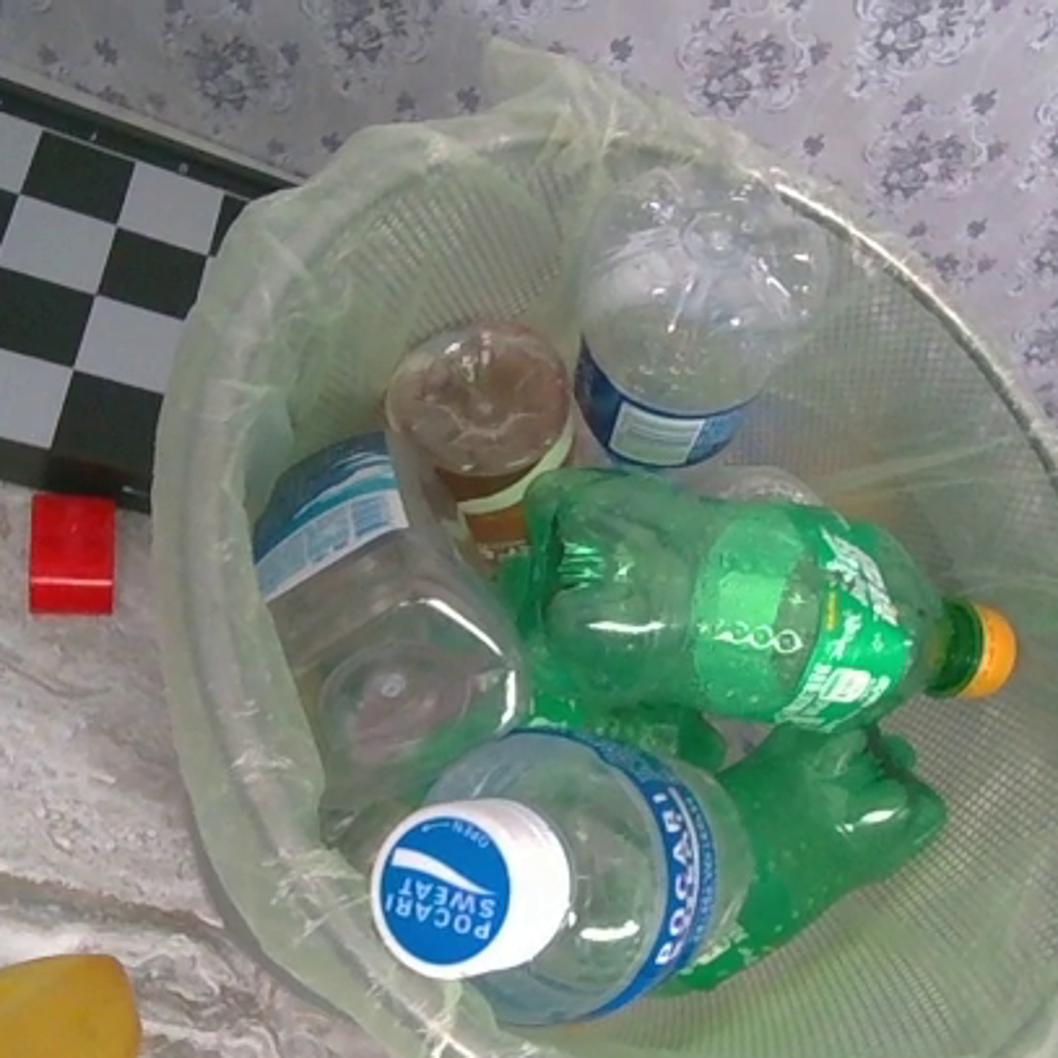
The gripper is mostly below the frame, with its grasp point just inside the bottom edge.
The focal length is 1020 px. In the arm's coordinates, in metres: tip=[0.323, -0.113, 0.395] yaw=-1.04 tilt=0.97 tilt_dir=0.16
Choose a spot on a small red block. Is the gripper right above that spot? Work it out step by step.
Small red block: at (74, 531)
Spot straight below the gripper: (366, 1046)
Offset right in the image ≈ -0.085 m
Offset up in the image ≈ 0.209 m
Image right, in the arm's axes = (cos(yaw), sin(yaw)) = (cos(-1.04), sin(-1.04)) = (0.506, -0.862)
Image up, in the arm's axes = (-sin(yaw), cos(yaw)) = (0.862, 0.506)
Move = offset right × image right + offset up × image up = -0.085 × (0.506, -0.862) + 0.209 × (0.862, 0.506) = (0.137, 0.179) m
New position = tip + move = (0.323, -0.113) + (0.137, 0.179) = (0.460, 0.066) m
Length of the move = √(0.137² + 0.179²) = 0.225 m
Lined up (within 0.02 m)? 0.225 ≥ 0.02, so no
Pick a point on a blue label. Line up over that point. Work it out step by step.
Blue label: at (443, 885)
Spot straight below the gripper: (366, 1046)
Offset right in the image ≈ 0.007 m
Offset up in the image ≈ 0.025 m
Image right, in the arm's axes = (cos(yaw), sin(yaw)) = (cos(-1.04), sin(-1.04)) = (0.506, -0.862)
Image up, in the arm's axes = (-sin(yaw), cos(yaw)) = (0.862, 0.506)
Move = offset right × image right + offset up × image up = 0.007 × (0.506, -0.862) + 0.025 × (0.862, 0.506) = (0.025, 0.007) m
New position = tip + move = (0.323, -0.113) + (0.025, 0.007) = (0.348, -0.106) m
Length of the move = √(0.025² + 0.007²) = 0.026 m
Lined up to begin with (within 0.02 m)? 0.026 ≥ 0.02, so no
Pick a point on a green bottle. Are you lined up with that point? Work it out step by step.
Green bottle: at (773, 612)
Spot straight below the gripper: (366, 1046)
Offset right in the image ≈ 0.095 m
Offset up in the image ≈ 0.105 m
Image right, in the arm's axes = (cos(yaw), sin(yaw)) = (cos(-1.04), sin(-1.04)) = (0.506, -0.862)
Image up, in the arm's axes = (-sin(yaw), cos(yaw)) = (0.862, 0.506)
Move = offset right × image right + offset up × image up = 0.095 × (0.506, -0.862) + 0.105 × (0.862, 0.506) = (0.139, -0.029) m
New position = tip + move = (0.323, -0.113) + (0.139, -0.029) = (0.462, -0.142) m
Length of the move = √(0.139² + (-0.029)²) = 0.142 m
Lined up (within 0.02 m)? 0.142 ≥ 0.02, so no
